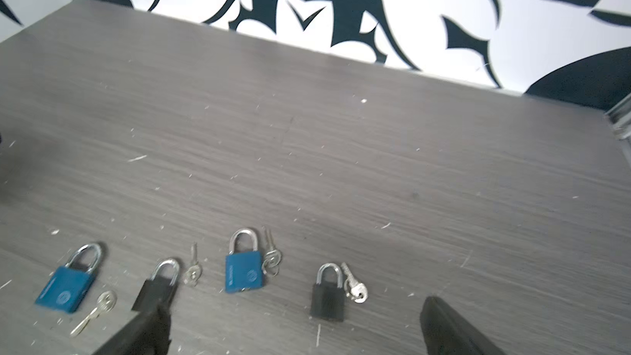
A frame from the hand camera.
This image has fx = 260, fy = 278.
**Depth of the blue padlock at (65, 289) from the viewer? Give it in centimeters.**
25.6 centimeters

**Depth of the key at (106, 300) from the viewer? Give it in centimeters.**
26.3 centimeters

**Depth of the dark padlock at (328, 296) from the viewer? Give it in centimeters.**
25.9 centimeters

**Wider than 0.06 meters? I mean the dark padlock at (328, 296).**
No

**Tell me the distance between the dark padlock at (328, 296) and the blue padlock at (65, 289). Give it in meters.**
0.262 meters

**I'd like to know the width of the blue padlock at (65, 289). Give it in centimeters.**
3.9 centimeters

